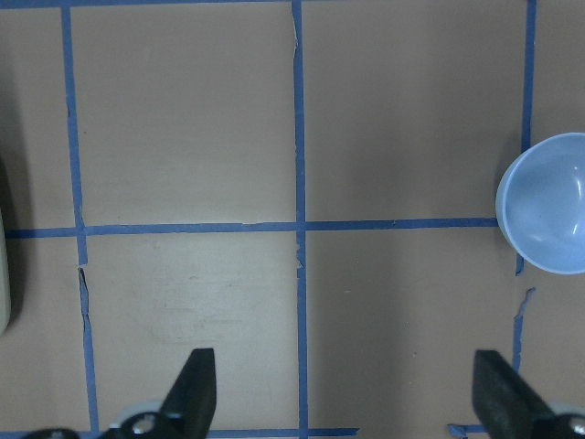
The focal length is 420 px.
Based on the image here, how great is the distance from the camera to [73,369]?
0.488 m

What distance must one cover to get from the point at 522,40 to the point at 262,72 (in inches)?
10.71

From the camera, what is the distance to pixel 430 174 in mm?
456

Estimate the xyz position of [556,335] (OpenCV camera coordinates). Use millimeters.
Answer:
(294, 128, 476)

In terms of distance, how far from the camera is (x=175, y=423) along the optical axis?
11.1cm

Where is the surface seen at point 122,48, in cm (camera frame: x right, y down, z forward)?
(-18.2, -18.1, 44.5)

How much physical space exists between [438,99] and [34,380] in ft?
1.816

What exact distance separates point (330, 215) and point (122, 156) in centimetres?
23.4

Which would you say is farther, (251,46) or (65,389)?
(65,389)

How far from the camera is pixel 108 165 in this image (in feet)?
1.507

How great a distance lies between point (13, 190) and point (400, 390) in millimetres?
487

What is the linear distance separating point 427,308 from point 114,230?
1.173 feet

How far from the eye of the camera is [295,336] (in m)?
0.479

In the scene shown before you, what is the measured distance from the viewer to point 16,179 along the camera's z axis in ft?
1.516

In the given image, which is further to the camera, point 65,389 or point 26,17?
point 65,389

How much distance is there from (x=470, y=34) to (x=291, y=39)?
0.610ft

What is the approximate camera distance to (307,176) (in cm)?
45.8

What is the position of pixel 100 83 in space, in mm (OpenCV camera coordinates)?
(-207, -146, 449)

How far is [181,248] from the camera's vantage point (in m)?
0.469

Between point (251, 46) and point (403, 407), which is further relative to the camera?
point (403, 407)

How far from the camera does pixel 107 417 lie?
494mm
